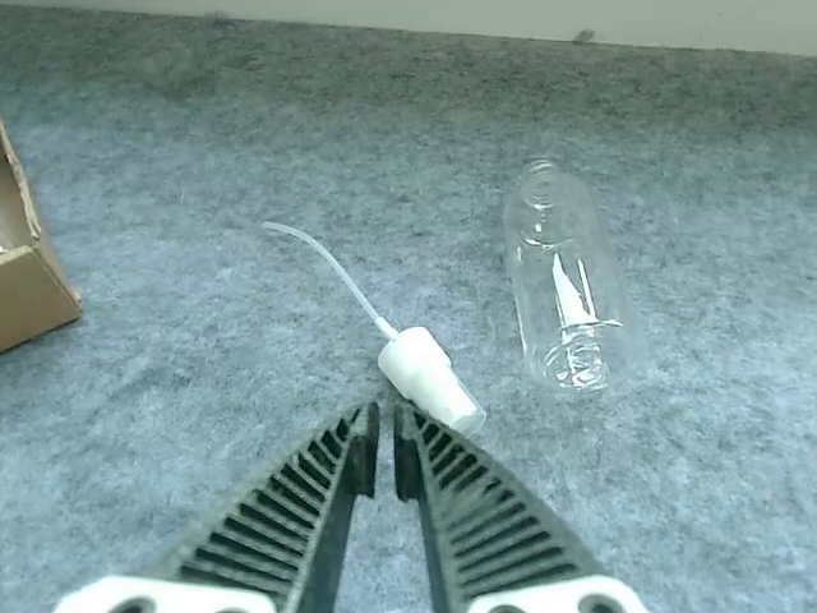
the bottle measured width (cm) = 5
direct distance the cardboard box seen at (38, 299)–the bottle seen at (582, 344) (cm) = 22
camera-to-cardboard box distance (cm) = 23
